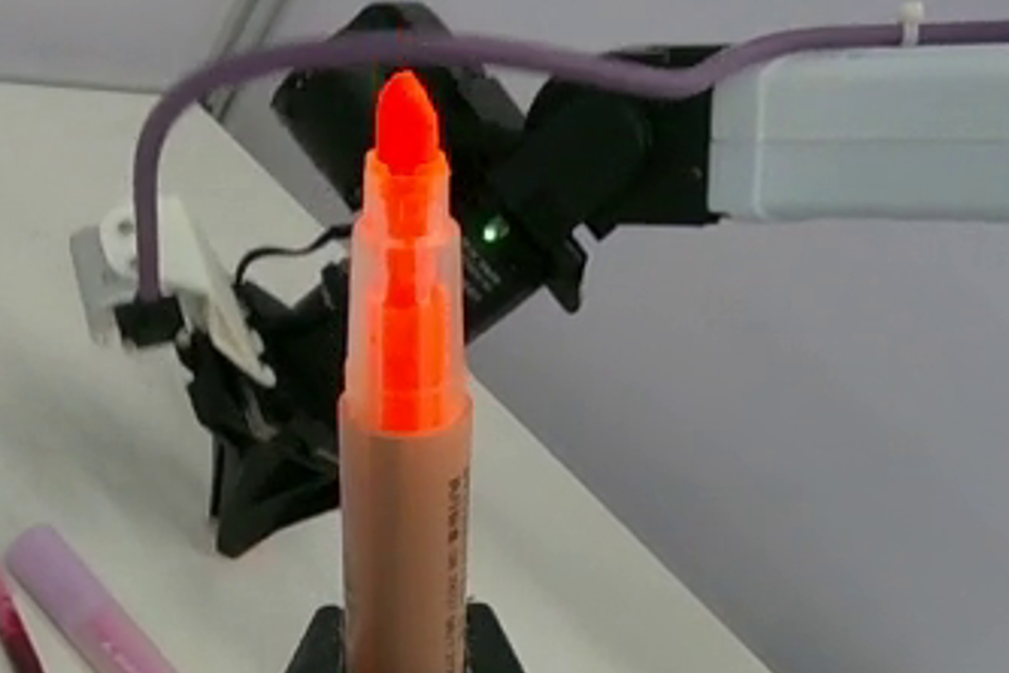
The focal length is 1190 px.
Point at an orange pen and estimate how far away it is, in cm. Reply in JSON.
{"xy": [407, 386], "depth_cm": 9.6}
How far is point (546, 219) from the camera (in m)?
0.419
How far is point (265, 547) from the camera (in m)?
0.589
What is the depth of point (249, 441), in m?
0.486
